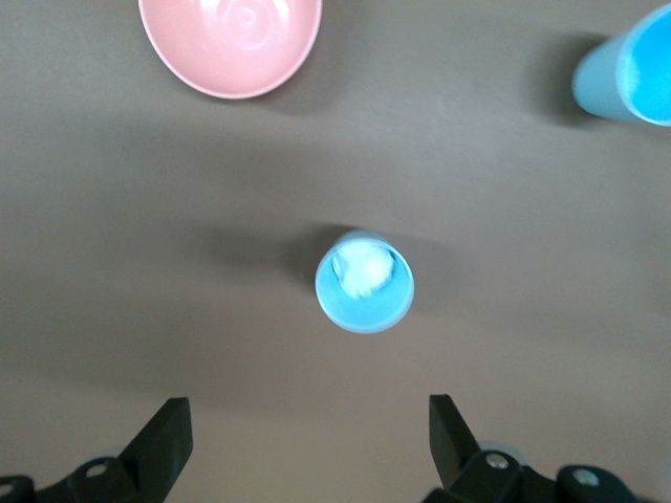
Do you think the surface at (261,374) or the surface at (571,177) is closer to the camera?
the surface at (571,177)
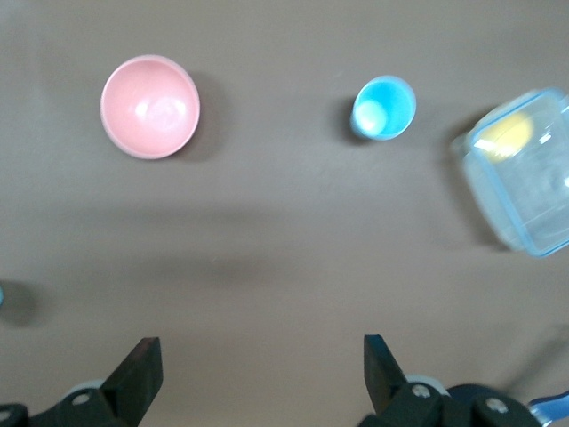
Do you think the surface at (469,149) or the surface at (123,401) is closer to the camera?
the surface at (123,401)
